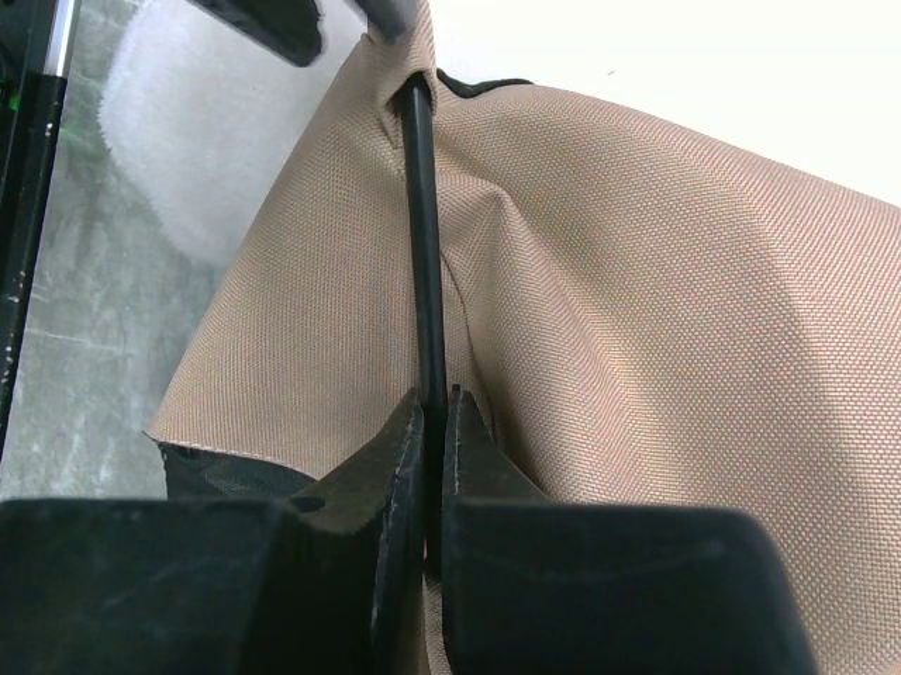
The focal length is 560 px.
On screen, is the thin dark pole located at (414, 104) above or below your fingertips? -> The thin dark pole located at (414, 104) appears above the fingertips in the photo.
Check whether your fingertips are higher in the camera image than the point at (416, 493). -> Yes.
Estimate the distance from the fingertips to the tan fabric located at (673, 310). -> The tan fabric located at (673, 310) is 64 millimetres away.
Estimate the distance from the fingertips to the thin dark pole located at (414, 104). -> The thin dark pole located at (414, 104) is 76 millimetres away.
